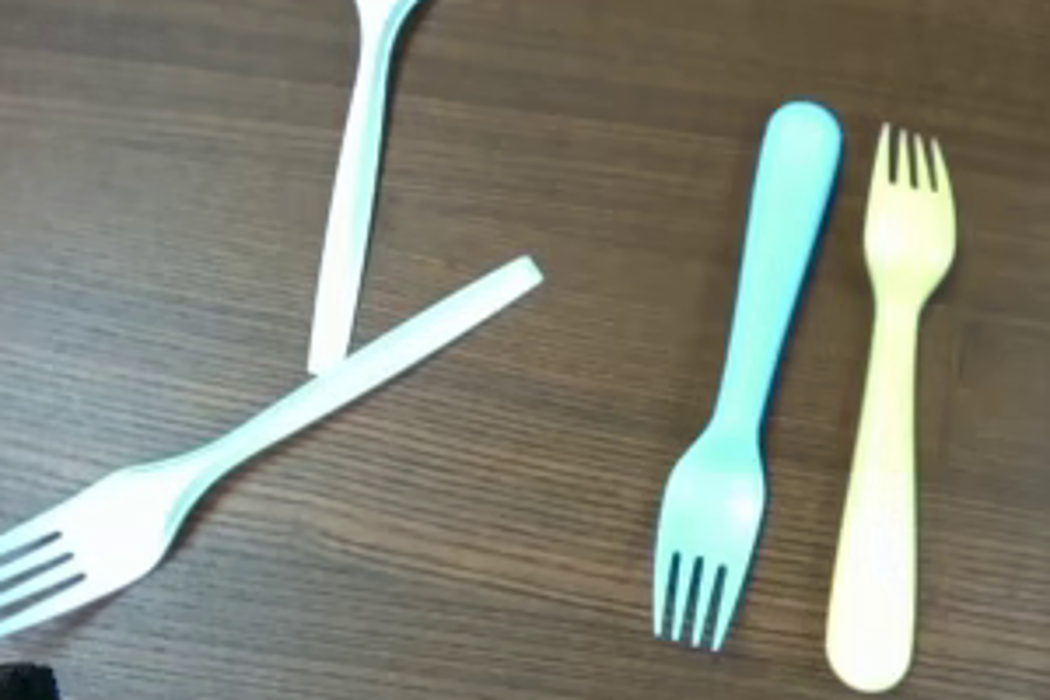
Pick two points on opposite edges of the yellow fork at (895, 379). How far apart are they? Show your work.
Physical size ≈ 15.8 cm
Endpoints: (866, 691), (919, 137)
Size in the image = √((919 - 866)² + (691 - 137)²) = 557 px
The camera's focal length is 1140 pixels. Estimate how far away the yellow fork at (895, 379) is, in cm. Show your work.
Distance = focal length · physical size / size in the image = 1140 · 15.8 / 557 = 32.3 cm
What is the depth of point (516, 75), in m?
0.335
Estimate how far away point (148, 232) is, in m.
0.310
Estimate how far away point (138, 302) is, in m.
0.304
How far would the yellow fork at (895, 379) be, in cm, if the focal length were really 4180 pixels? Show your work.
Distance = focal length · physical size / size in the image = 4180 · 15.8 / 557 = 118.6 cm
